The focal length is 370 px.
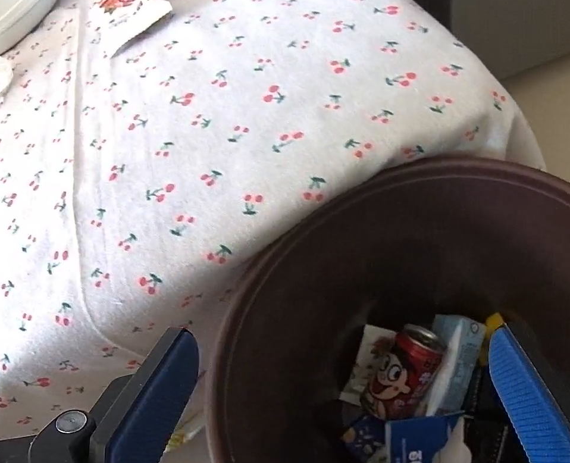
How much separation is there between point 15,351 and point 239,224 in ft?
0.526

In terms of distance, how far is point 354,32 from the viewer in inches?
10.24

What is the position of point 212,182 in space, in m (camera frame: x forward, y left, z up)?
(0.228, 0.040, 0.026)

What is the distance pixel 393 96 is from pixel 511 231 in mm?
119

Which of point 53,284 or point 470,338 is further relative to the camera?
point 470,338

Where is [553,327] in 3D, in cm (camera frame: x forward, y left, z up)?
(27.8, -20.6, -7.9)

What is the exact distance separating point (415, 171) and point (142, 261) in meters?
0.155

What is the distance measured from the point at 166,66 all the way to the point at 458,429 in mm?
381

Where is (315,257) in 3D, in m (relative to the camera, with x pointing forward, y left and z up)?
(0.246, -0.018, -0.015)

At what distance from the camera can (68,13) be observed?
39.6 cm

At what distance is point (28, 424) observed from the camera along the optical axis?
0.251 meters

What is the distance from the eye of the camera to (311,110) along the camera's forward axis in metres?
0.235

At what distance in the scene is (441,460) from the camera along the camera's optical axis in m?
0.316

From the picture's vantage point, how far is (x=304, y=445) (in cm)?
31.3

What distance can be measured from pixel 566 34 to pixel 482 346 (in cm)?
46.0

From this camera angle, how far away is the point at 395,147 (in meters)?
0.210

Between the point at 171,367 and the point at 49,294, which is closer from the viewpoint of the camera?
the point at 171,367

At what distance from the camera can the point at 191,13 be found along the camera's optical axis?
0.324 m

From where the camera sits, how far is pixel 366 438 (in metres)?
0.378

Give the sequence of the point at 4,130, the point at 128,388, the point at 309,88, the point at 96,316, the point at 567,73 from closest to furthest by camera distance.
the point at 128,388, the point at 96,316, the point at 309,88, the point at 4,130, the point at 567,73

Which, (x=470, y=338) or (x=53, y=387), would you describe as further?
(x=470, y=338)

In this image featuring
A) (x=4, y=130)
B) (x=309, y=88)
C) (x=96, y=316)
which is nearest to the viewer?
(x=96, y=316)

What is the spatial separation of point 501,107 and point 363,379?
0.939 ft
